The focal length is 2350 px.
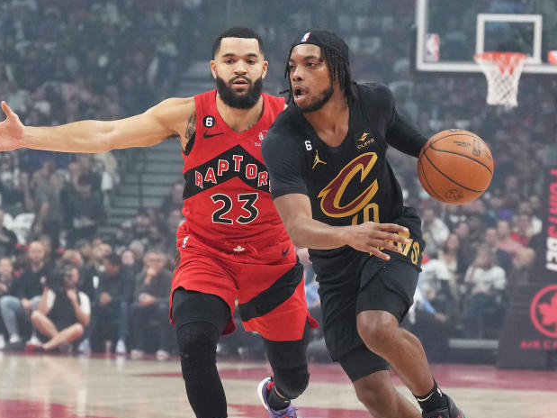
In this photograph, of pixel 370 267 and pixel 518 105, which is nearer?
pixel 370 267

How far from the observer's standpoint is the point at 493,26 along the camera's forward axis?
83.8 feet

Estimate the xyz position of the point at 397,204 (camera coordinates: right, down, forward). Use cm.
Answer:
(50, -2, 989)

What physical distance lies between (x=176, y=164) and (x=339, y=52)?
28.0 m

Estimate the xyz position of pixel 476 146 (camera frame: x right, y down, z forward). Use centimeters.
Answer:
(81, -26, 965)

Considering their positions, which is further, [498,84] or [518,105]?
[518,105]

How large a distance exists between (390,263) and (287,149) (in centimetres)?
65

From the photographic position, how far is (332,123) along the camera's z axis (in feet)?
31.4

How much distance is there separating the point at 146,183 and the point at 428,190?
88.9ft

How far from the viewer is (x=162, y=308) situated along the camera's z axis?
1114 inches

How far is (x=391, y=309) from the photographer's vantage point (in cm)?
911

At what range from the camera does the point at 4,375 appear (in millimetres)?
21813

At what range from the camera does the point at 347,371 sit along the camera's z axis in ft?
32.0

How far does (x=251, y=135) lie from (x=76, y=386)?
9.50 metres

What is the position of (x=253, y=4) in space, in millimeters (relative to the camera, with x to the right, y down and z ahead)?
(-447, -3630, 41651)

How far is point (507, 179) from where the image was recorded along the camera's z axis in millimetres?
33179

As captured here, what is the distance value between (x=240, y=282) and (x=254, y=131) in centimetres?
71

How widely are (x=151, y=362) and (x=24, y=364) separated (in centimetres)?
221

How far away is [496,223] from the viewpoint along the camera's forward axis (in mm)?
31231

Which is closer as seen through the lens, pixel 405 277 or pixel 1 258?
pixel 405 277

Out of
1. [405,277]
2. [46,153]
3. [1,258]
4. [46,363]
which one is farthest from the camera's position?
[46,153]

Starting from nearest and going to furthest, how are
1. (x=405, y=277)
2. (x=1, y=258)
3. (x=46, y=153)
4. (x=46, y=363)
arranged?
1. (x=405, y=277)
2. (x=46, y=363)
3. (x=1, y=258)
4. (x=46, y=153)

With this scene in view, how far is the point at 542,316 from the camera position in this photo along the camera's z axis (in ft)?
87.1
